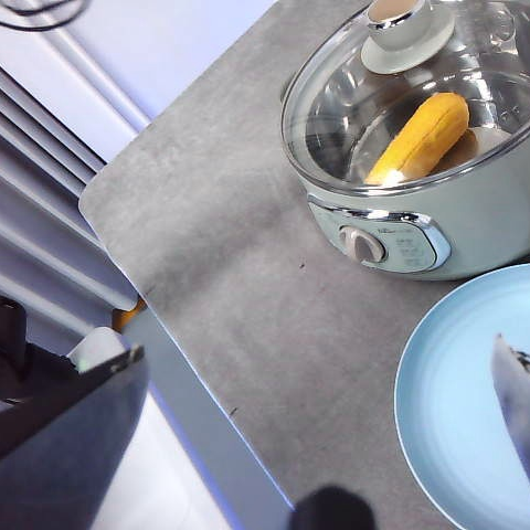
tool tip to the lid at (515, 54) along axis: 356 mm
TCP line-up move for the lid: right 166 mm; up 84 mm
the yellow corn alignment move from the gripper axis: right 82 mm; up 18 mm
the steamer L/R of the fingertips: right
